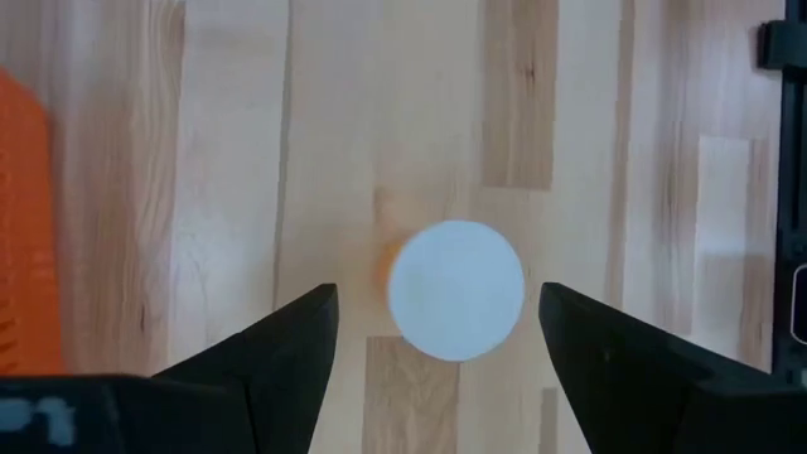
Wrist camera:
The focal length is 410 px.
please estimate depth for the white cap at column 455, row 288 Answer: 130 millimetres
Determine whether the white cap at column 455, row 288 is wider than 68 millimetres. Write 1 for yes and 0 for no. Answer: 0
